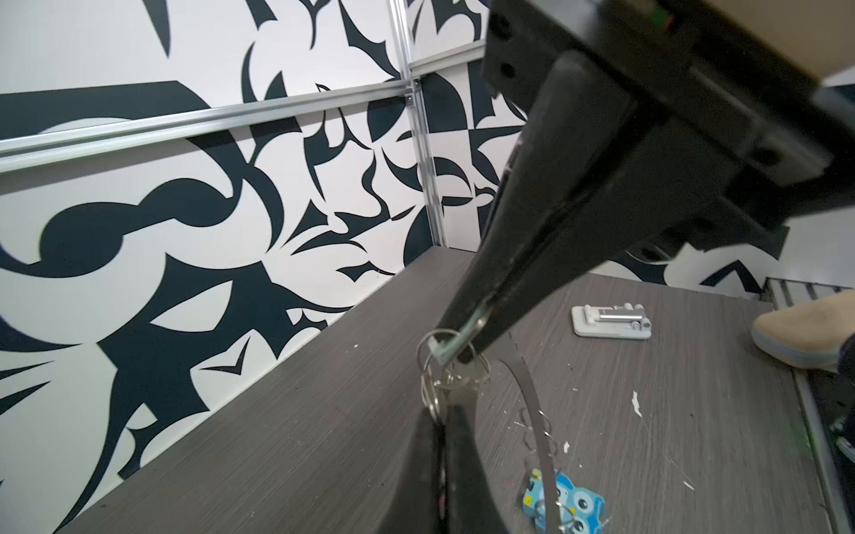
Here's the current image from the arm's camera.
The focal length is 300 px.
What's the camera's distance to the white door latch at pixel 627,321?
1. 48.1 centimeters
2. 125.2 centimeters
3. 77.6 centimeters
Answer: 1
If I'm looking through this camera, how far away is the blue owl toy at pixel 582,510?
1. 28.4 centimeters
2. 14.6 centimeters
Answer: 1
